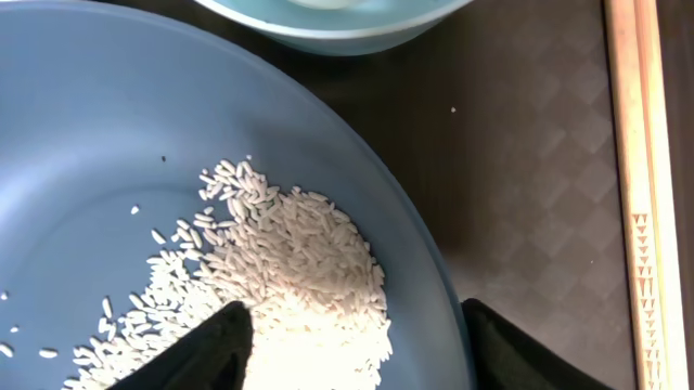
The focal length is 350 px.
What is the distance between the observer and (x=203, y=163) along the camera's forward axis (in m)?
0.12

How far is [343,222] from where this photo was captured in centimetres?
11.4

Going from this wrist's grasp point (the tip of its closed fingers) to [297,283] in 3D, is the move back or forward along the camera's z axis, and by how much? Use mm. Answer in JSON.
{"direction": "forward", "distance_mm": 21}

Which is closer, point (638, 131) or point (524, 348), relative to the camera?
point (524, 348)

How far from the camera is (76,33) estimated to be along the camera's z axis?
89 mm

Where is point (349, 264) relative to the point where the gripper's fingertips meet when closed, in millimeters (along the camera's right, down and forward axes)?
(1, -12, 18)

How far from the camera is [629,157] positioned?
122mm

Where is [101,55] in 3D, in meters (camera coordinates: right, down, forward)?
(-0.068, -0.038, 0.096)

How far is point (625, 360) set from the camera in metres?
0.13

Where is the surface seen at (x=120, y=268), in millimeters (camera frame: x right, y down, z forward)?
(-82, 26, 125)

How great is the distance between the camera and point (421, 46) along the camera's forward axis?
12.6 centimetres

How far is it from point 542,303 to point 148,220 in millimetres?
146

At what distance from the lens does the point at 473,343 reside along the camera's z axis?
0.228ft

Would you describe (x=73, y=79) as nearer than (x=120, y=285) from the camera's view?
Yes

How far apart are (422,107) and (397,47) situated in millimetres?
24

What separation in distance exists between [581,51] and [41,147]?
0.19 m

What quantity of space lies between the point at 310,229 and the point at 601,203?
105 mm

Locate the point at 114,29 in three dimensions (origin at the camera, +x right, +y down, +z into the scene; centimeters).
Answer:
(-6.0, -4.2, 8.9)

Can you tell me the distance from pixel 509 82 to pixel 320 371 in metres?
0.12

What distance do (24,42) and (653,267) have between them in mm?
205

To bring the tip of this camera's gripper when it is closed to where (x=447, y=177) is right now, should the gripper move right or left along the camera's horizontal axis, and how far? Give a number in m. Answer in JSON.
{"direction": "right", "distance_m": 0.036}

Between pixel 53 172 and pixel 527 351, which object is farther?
pixel 53 172

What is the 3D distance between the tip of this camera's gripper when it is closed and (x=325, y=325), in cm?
2.4

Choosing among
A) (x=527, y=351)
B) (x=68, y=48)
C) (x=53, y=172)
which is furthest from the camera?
(x=53, y=172)

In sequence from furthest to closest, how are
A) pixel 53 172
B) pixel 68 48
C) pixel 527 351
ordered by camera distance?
pixel 53 172, pixel 68 48, pixel 527 351

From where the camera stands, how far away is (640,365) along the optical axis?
0.416 feet

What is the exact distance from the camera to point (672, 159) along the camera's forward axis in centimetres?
12.3
